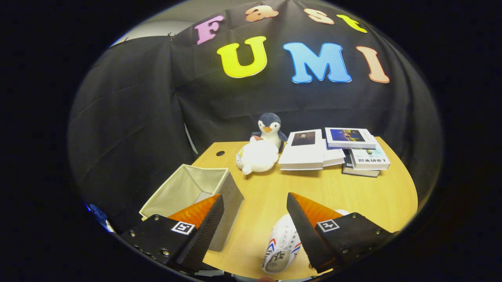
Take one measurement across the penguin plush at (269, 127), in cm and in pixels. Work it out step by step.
True size: about 15.8 cm
Opposite edges: (258, 121), (287, 138)
Apparent size = sqrt((287 - 258)^2 + (138 - 121)^2) = 34 px
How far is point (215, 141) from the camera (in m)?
1.009
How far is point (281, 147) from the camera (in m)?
0.616
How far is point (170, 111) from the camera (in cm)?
85.1
